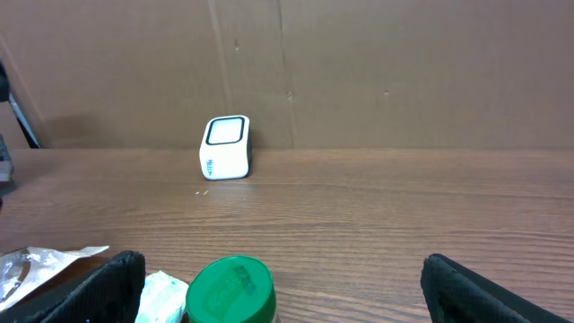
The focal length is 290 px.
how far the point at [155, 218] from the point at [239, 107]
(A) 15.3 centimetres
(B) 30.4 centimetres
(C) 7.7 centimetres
B

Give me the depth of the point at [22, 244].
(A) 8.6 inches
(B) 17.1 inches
B

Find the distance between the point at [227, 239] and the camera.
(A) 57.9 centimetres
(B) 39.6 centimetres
B

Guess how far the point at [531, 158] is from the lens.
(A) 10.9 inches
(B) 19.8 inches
B

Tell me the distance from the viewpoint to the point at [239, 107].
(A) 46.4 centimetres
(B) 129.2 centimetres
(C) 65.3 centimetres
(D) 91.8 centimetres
C

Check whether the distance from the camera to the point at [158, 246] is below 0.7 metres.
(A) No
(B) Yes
B

